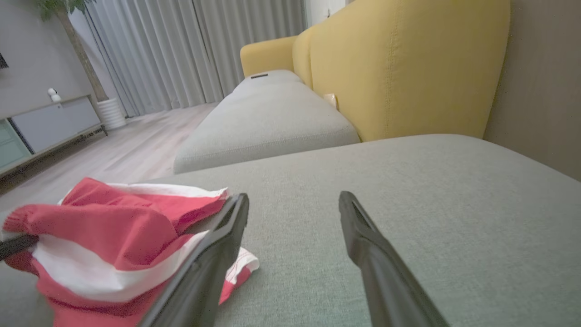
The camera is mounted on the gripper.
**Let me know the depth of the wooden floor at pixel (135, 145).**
Around 207.4 cm.

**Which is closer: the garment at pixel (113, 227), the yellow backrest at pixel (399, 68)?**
The garment is in front.

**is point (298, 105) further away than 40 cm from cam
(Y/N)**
Y

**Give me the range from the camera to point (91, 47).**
290.2 cm, roughly.

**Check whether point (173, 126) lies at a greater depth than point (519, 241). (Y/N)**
Y

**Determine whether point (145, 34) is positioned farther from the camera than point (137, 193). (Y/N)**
Y

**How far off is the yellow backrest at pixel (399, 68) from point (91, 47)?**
Just about 413.2 cm.

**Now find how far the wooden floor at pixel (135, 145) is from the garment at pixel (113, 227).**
Just about 232.7 cm.

